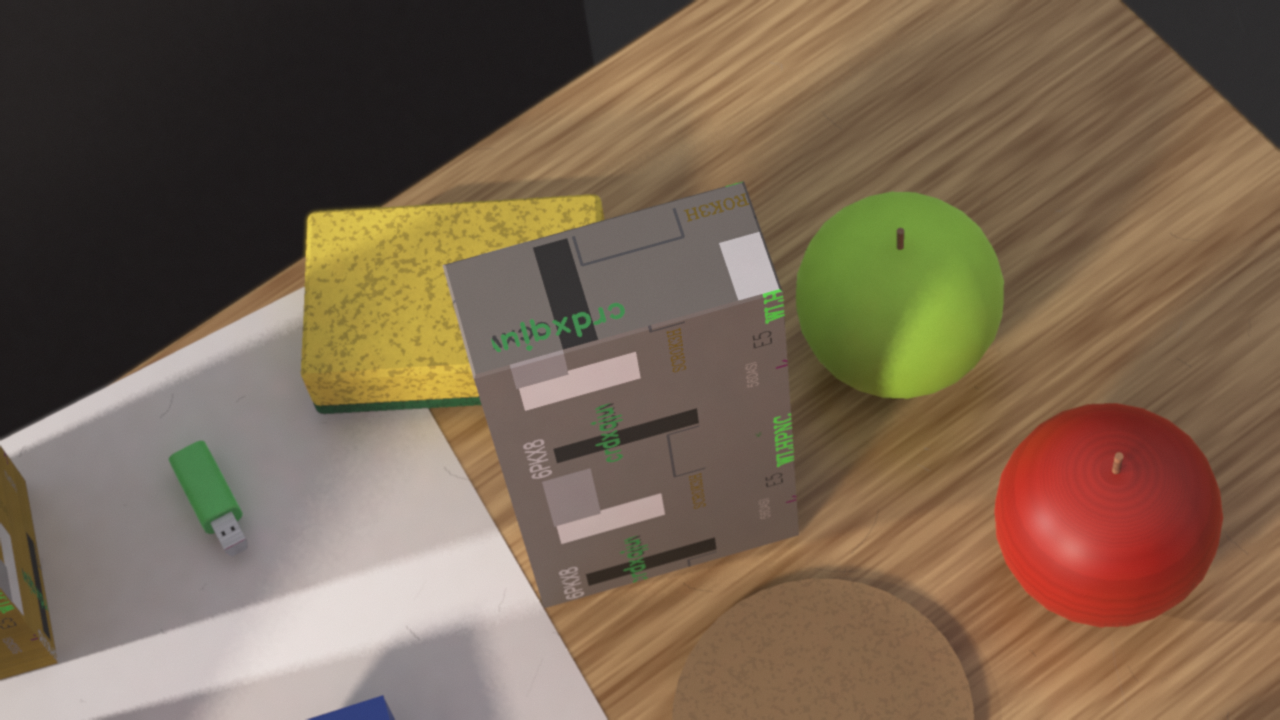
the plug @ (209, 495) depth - 85.9 cm
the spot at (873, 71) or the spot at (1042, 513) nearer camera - the spot at (1042, 513)
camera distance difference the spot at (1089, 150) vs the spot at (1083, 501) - 13.3 cm
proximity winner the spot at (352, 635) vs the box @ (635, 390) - the box @ (635, 390)
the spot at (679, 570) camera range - 84.5 cm
